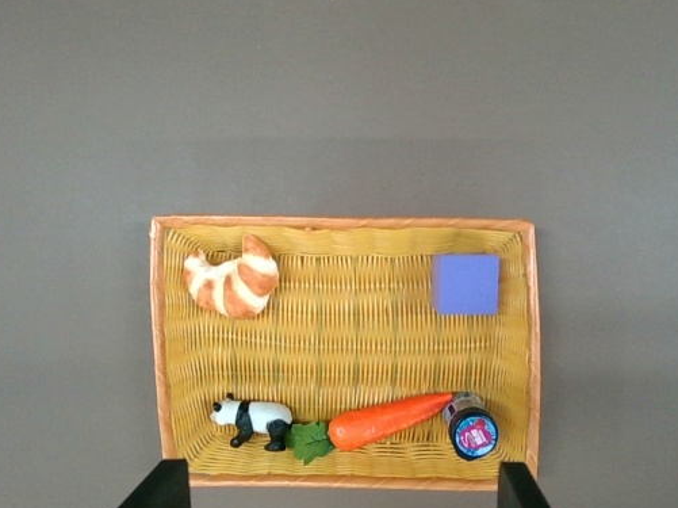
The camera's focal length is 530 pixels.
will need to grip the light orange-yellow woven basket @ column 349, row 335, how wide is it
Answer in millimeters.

279 millimeters

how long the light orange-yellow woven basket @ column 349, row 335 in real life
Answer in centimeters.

40 centimeters

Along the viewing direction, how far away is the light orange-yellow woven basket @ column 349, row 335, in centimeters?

60 centimeters

